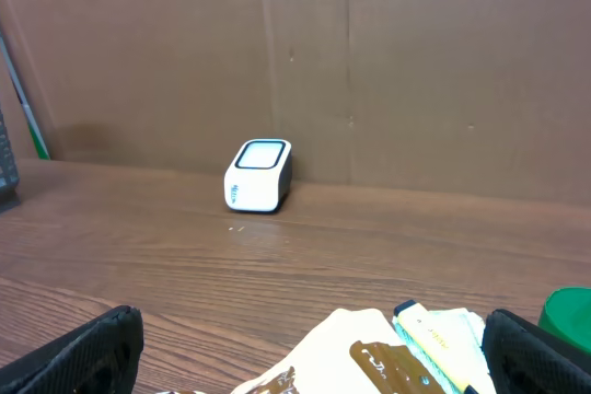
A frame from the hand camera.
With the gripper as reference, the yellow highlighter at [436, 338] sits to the right.
